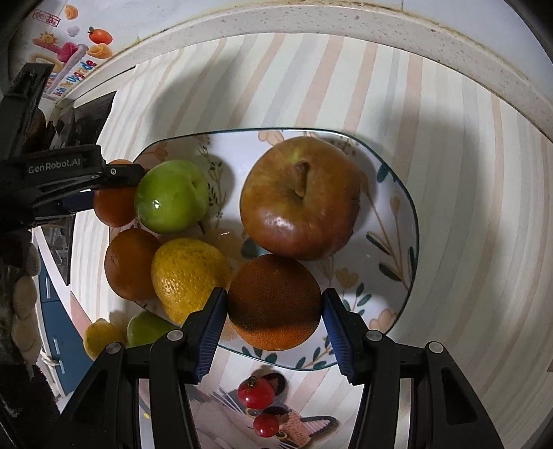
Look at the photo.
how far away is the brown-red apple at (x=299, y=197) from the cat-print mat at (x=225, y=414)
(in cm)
About 23.1 cm.

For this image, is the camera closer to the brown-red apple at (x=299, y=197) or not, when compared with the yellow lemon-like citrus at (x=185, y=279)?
Yep.

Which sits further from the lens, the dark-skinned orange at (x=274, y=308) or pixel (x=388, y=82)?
Pixel (x=388, y=82).

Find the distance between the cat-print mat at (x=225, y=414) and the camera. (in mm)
About 163 mm.

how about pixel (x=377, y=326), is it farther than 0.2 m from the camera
Nope.

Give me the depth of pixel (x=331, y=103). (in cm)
About 15.8 cm.

